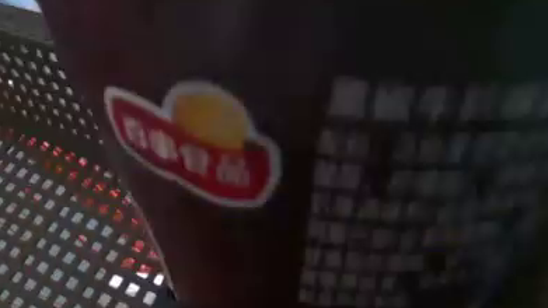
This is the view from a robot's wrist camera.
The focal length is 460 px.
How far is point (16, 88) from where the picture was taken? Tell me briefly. In camera coordinates, point (16, 88) has a depth of 25.8 centimetres.
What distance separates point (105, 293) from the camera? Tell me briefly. From where the picture was taken, point (105, 293) is about 22.3 centimetres away.
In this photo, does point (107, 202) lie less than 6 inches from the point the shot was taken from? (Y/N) N
